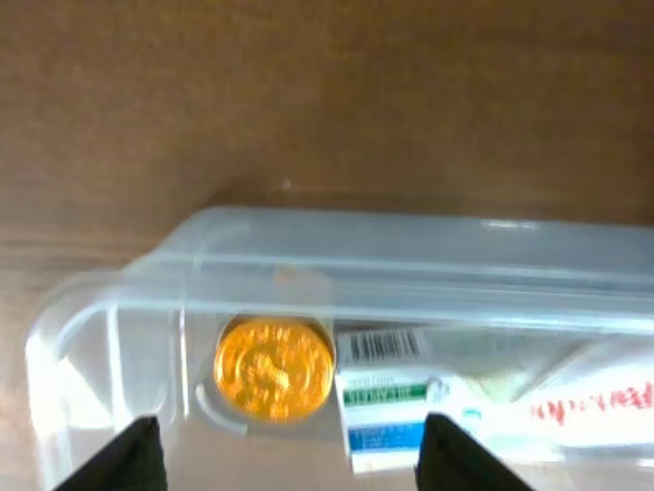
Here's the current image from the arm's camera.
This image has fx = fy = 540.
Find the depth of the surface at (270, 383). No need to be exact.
Its depth is about 7 in.

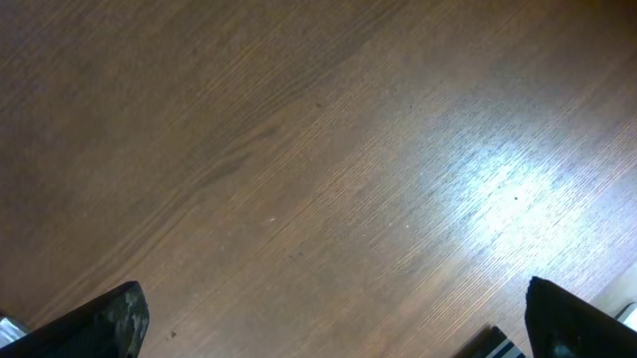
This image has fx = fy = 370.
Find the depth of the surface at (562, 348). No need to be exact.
Its depth is about 3 in.

